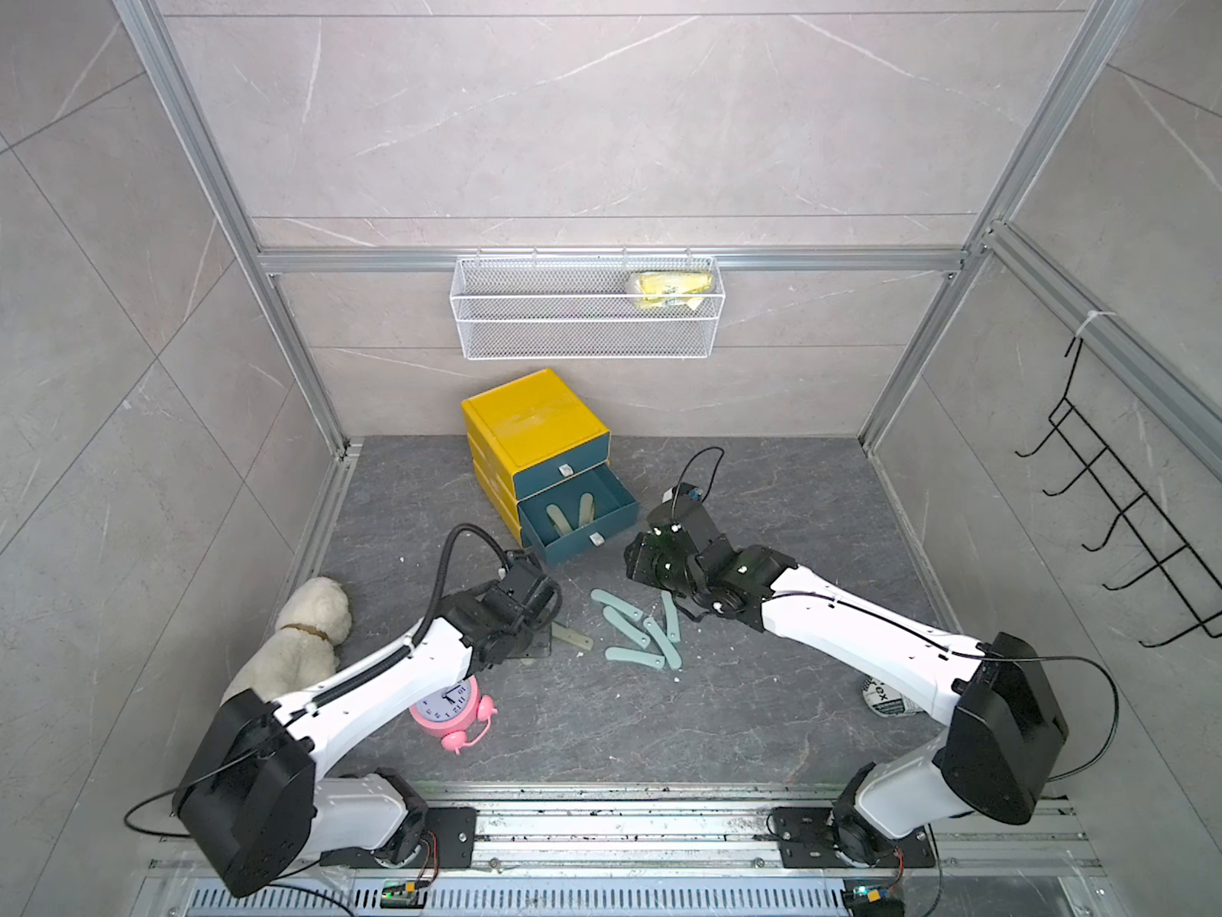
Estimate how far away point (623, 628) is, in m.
0.943
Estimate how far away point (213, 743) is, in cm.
43.6
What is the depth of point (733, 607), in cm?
57.7
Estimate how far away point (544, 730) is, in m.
0.846
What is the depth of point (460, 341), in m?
0.934
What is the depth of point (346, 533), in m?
1.079
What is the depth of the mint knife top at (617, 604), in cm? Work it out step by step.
Opposite edges: (591, 592), (643, 617)
Real size ≈ 10.0 cm
Size in pixels = √((643 - 591)² + (617 - 592)²) = 58 px
Focal length ≈ 560 px
Depth = focal length · real size / size in pixels = 560 · 10.0 / 58 = 96.6 cm
